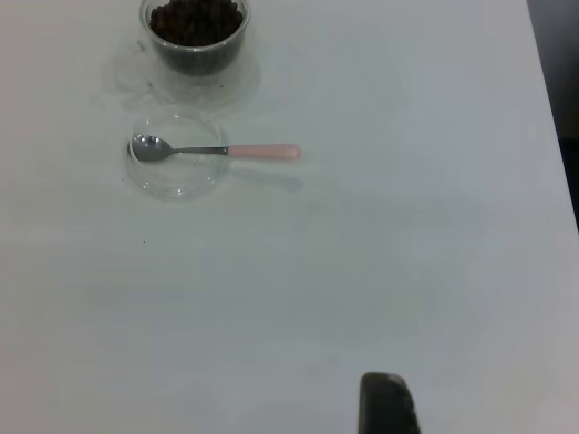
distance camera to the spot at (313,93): 23.6 in
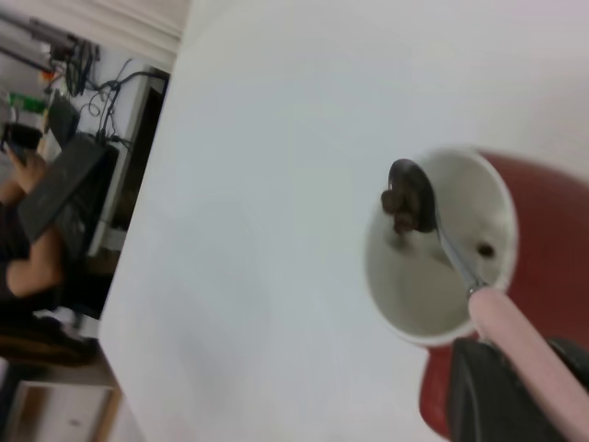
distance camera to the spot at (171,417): 22.5 in
